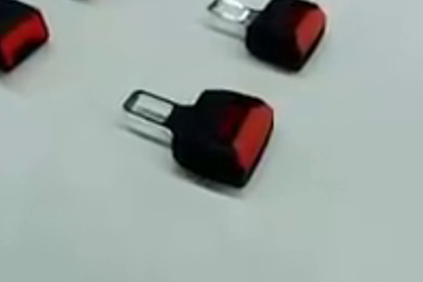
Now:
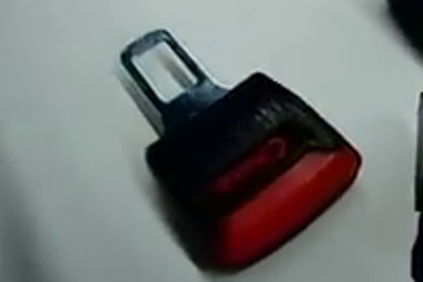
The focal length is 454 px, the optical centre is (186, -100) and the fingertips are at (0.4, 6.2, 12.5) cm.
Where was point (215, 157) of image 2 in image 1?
[211, 122]
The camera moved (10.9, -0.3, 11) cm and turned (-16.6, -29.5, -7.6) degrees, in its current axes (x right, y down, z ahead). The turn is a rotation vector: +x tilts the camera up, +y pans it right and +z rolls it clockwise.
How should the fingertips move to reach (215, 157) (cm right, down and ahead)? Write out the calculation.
In image 1: (211, 122)
Lens distortion: large, but it mostly cancels out here
Without the rotation = (211, 122) rotated by (16.6, 29.5, 7.6) degrees = (435, 13)
Shift in x = 435 − 215 = 220 px
Pixels from centre = 435 − 186 = 249 px
Depth = (focal length × move right − pixels from centre × move ahead) / shift = (454 × 10.9 − 249 × 11) / 220 = (4948.6 − 2739) / 220 = 2209.6 / 220 = 10.0 cm
Right of the camera ≈ 0.7 cm
Down from the camera ≈ 6.4 cm
Offset = (right, down, depth) − fingertips = (0.7, 6.4, 10.0) − (0.4, 6.2, 12.5) = (0.3, 0.2, -2.5) cm
Between the fingers? maybe
